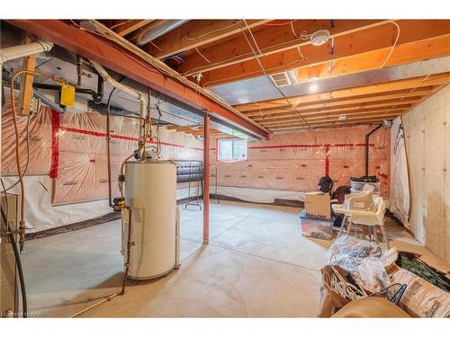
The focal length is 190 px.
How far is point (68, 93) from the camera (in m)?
1.625
